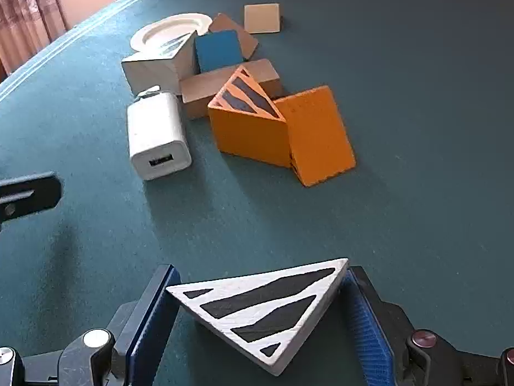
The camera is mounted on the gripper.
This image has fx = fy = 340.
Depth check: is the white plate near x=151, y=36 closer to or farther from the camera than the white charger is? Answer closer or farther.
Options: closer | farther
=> farther
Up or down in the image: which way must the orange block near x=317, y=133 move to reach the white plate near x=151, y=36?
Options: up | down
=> up
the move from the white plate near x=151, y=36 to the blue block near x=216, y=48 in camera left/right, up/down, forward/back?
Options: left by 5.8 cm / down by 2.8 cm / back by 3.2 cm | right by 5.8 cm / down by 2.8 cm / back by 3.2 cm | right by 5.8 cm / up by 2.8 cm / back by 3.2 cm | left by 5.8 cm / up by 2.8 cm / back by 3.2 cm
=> right by 5.8 cm / down by 2.8 cm / back by 3.2 cm
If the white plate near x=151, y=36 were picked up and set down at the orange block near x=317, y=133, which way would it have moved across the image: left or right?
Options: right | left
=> right
